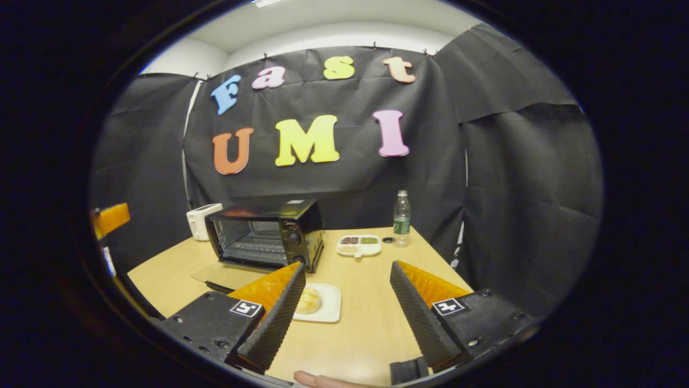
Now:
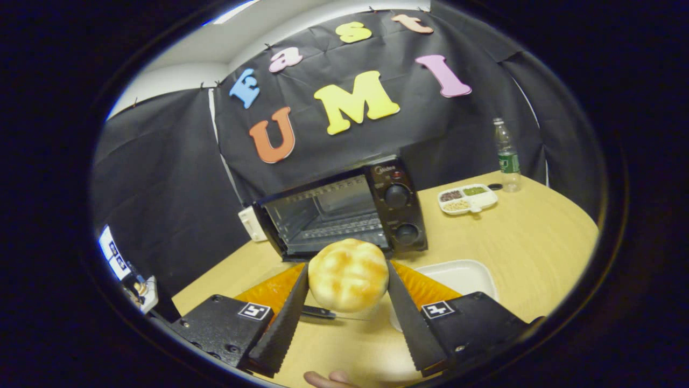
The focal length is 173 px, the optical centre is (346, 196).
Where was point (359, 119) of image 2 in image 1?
[303, 159]
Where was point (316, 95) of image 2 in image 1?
[277, 125]
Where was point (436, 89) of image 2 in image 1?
[376, 146]
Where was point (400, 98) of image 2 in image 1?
[343, 148]
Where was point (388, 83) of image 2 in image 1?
[339, 131]
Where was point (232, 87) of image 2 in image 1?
[216, 88]
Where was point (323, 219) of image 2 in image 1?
[253, 235]
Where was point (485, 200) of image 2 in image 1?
[371, 249]
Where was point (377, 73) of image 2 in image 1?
[334, 119]
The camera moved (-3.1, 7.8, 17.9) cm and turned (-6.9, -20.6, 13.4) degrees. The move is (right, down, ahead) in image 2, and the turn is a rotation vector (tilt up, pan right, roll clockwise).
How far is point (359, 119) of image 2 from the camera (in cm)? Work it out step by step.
Same point in image 1: (303, 159)
Lens distortion: too large to triangulate
Depth ≈ 69.8 cm
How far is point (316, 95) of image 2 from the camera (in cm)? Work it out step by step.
Same point in image 1: (277, 125)
Lens distortion: too large to triangulate
Depth ≈ 70.7 cm
